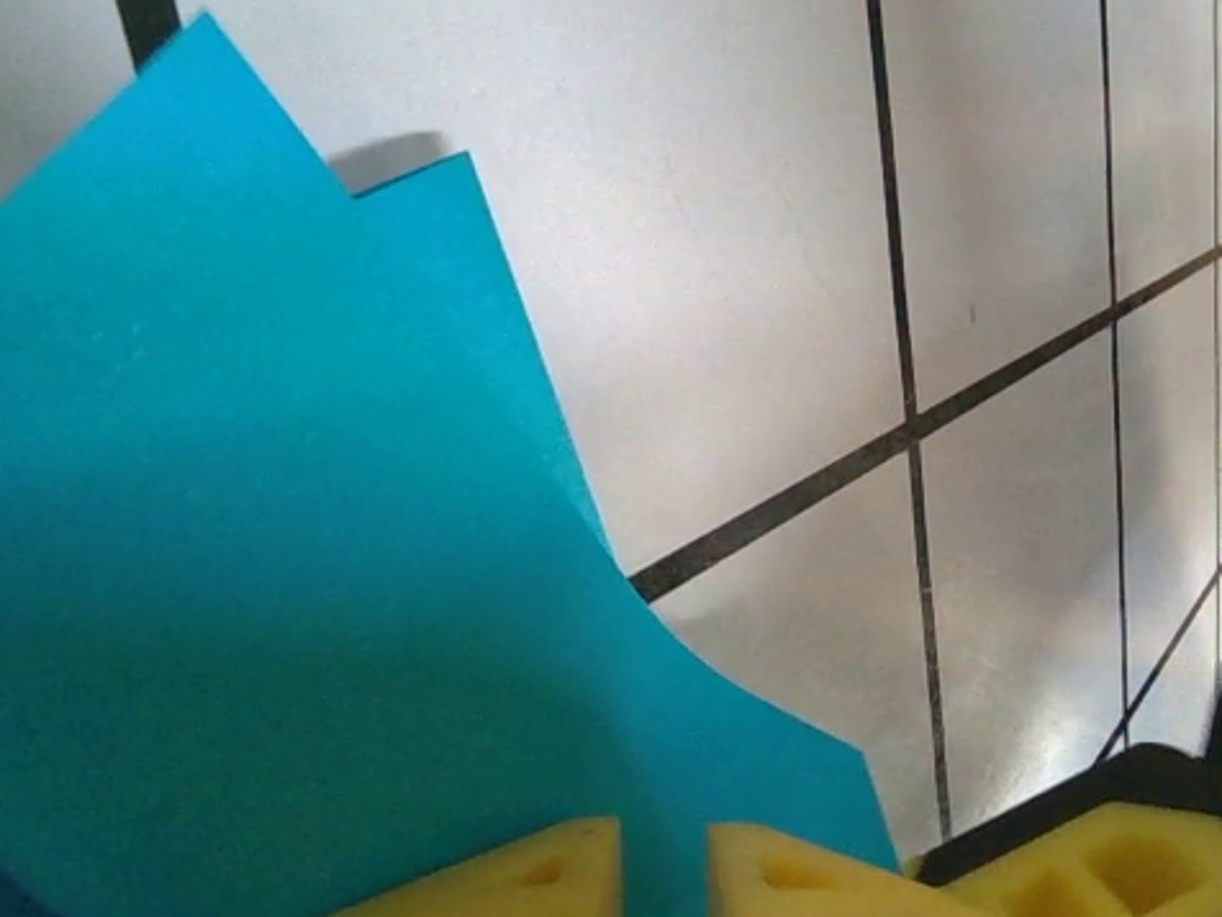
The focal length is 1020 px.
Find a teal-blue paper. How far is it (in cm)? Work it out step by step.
Position in the image: (222, 617)
Edge pixels: (60, 911), (551, 477)
Size in the image = √((551 - 60)² + (911 - 477)²) = 655 px
True size ≈ 4.4 cm
Depth = focal length · true size / size in the image = 1020 · 4.4 / 655 = 6.9 cm
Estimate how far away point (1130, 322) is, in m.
0.232
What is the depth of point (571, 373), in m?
0.097
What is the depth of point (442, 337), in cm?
7.5
